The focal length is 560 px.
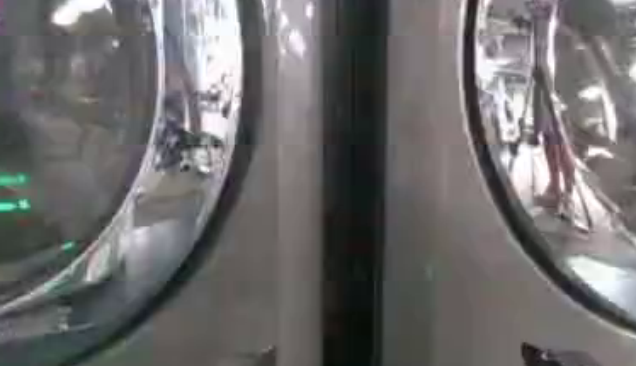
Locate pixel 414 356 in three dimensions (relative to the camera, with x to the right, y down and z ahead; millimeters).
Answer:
(102, 184, 571)

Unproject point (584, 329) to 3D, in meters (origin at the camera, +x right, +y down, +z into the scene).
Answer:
(0.301, 0.165, 0.591)

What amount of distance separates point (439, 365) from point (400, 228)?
0.154 meters

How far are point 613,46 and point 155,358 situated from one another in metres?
0.578

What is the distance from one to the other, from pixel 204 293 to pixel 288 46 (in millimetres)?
257

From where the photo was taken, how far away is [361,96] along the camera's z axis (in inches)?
21.87

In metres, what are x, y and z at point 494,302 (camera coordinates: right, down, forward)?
(0.189, 0.127, 0.572)

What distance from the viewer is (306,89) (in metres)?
0.556

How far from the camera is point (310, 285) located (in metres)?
0.584

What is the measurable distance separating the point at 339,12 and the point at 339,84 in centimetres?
6.7

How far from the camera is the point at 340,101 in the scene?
1.830 feet

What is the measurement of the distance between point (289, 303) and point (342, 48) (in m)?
0.264

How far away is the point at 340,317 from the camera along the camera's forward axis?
0.584 m

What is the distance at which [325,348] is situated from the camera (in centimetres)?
59.6

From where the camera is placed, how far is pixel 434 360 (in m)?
0.571

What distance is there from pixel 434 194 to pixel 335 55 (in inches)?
6.65

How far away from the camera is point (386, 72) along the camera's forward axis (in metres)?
0.547

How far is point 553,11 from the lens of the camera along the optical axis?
1.826 ft
